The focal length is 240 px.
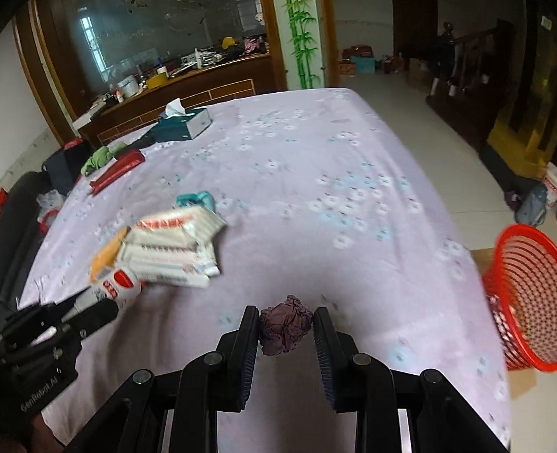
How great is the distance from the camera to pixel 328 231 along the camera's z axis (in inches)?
11.20

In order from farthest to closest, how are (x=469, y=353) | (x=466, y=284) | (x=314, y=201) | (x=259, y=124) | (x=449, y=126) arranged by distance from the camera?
(x=449, y=126), (x=259, y=124), (x=314, y=201), (x=466, y=284), (x=469, y=353)

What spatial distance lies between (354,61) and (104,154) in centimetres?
413.7

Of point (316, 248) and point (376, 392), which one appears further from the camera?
point (316, 248)

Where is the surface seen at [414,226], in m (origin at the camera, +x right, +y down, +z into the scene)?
(0.169, -0.004, 0.264)

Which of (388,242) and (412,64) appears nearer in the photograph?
(388,242)

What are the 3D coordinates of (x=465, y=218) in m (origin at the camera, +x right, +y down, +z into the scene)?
(1.163, -0.086, 1.160)

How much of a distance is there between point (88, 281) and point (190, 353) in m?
0.249

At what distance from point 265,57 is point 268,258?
3.321ft

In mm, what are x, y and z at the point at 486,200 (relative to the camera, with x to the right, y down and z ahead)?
(1473, -235, 1222)

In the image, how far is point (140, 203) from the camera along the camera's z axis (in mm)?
401

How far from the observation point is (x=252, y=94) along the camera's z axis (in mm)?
1019

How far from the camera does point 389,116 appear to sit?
2.094 metres

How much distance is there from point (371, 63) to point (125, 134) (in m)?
3.958

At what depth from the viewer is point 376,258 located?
24.9cm

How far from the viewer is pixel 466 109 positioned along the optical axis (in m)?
1.801

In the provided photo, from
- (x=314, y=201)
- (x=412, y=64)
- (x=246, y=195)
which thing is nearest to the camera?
(x=314, y=201)

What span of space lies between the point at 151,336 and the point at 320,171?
331 millimetres

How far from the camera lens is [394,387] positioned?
6.1 centimetres

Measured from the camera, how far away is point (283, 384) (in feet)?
0.587

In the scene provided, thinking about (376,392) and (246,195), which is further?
(246,195)

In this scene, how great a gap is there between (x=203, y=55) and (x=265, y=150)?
87.2 cm

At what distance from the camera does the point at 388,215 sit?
28.6cm
